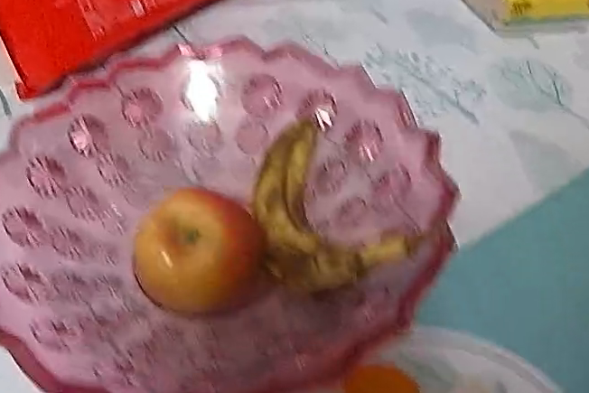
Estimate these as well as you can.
To fit around the red-yellow apple near [200, 245], the fingers should spread 6.6 centimetres.
Looking through the camera, the pink scalloped plastic fruit bowl near [139, 131] is about 37.3 centimetres away.
The camera sees the red-yellow apple near [200, 245] at a depth of 28.0 centimetres.
